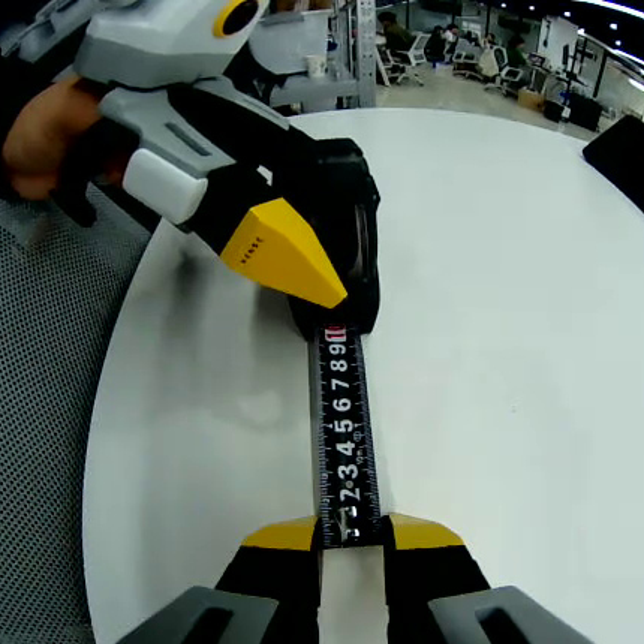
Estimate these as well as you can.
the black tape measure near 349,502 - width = 2.2 cm
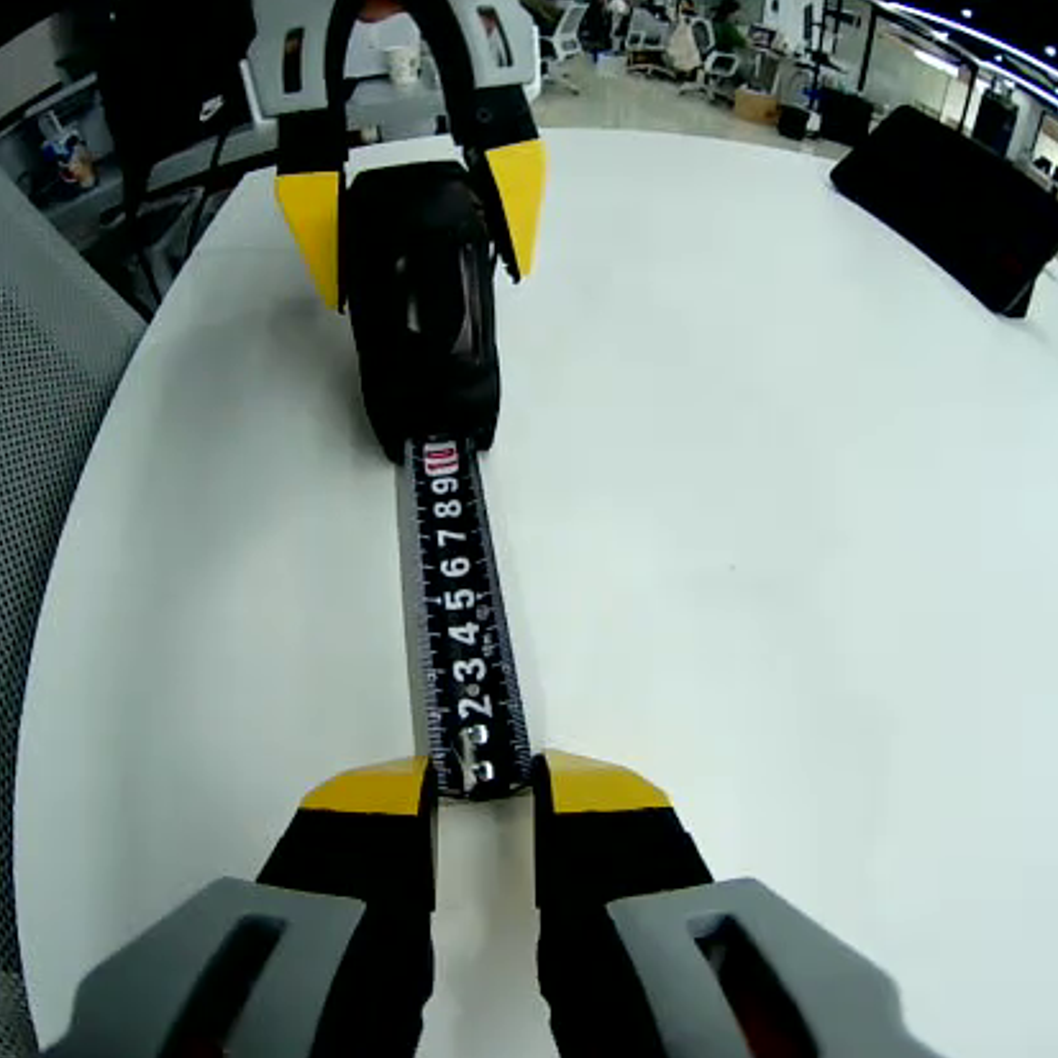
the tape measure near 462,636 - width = 2.3 cm
